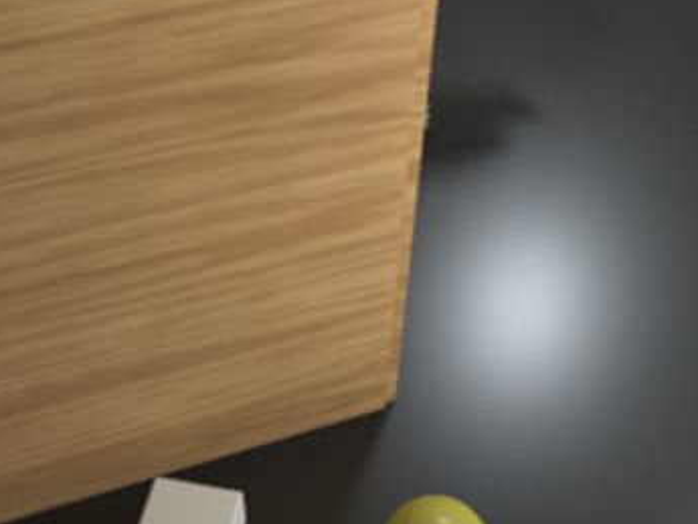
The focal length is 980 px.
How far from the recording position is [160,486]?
55.0 centimetres

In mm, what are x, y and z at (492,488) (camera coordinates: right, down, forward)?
(86, 135, 593)

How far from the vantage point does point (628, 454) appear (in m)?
0.608

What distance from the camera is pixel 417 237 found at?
0.715m

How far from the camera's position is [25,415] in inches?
19.89

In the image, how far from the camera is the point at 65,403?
0.509 meters

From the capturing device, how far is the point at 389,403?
2.060 ft

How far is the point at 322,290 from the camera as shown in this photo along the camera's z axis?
1.672 ft

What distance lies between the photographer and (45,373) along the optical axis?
0.485m

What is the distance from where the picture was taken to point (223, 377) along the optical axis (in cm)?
53.9

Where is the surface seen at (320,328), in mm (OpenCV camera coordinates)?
(-15, 36, 536)

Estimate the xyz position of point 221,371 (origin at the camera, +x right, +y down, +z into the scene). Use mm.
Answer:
(-68, 58, 534)
